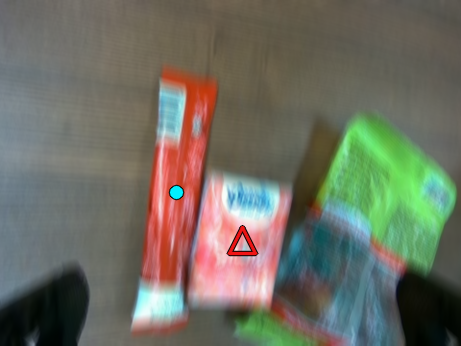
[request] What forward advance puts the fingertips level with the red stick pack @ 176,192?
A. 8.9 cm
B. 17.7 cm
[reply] A
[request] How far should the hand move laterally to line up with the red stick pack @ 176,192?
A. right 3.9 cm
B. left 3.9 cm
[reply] B
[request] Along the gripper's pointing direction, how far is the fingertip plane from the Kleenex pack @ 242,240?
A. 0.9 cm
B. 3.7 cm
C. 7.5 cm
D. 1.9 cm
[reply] C
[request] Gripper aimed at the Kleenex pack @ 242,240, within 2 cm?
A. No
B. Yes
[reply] A
